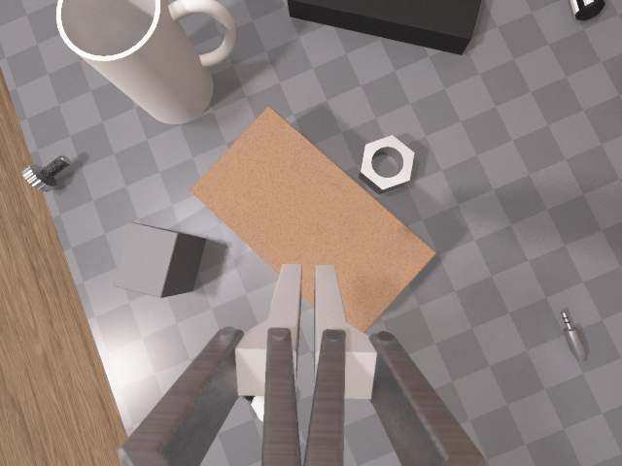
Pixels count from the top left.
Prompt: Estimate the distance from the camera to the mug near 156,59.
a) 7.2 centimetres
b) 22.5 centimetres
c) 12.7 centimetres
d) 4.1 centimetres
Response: b

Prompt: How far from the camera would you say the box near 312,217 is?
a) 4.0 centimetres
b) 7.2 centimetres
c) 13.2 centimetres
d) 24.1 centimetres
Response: d

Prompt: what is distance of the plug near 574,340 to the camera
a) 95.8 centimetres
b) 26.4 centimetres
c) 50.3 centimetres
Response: b

